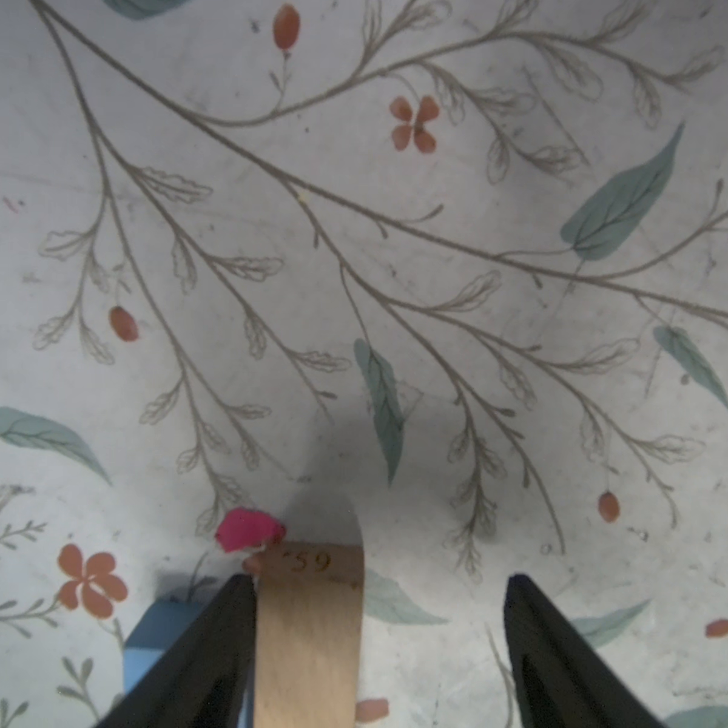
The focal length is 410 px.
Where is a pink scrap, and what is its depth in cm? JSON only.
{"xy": [247, 530], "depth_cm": 10.5}
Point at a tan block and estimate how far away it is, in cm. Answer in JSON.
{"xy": [310, 630], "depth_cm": 9.3}
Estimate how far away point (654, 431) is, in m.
0.10
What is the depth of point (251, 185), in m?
0.09
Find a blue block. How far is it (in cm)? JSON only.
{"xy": [148, 636], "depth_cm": 9.6}
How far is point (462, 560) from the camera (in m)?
0.11
